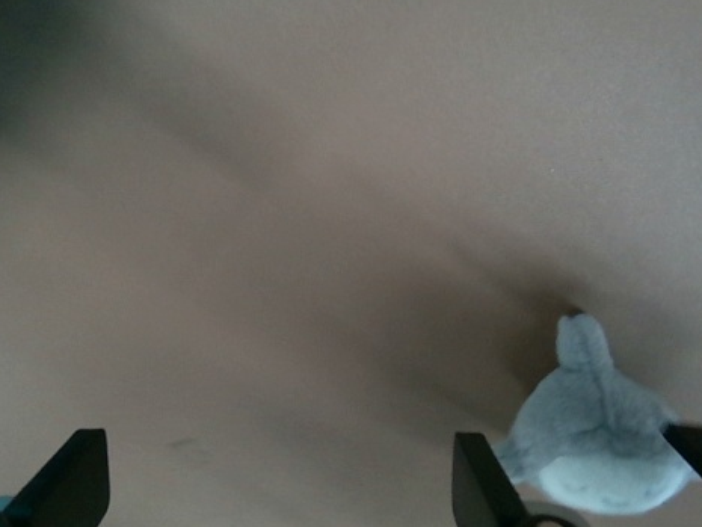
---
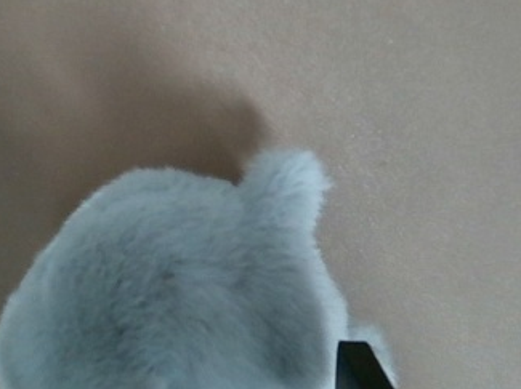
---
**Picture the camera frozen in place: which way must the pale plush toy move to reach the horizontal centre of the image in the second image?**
Right

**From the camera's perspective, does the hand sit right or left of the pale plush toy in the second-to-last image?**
Left

